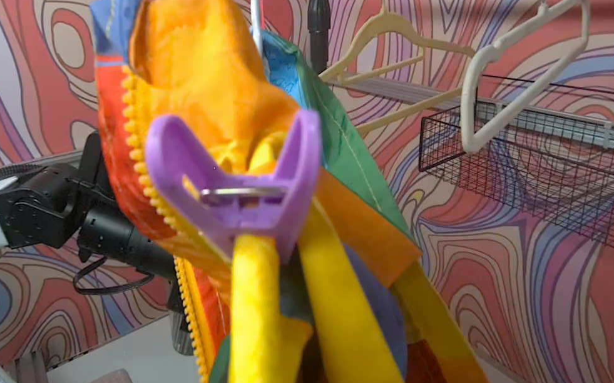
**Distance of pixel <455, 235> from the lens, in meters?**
Roughly 0.928 meters.

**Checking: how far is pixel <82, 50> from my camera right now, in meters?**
That's 0.704 meters.

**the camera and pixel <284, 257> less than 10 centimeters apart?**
Yep

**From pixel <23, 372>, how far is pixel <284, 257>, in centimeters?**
Approximately 94.7 centimeters.

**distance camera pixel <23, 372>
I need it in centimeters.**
79.6 centimeters from the camera.

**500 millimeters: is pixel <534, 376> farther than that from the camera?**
Yep

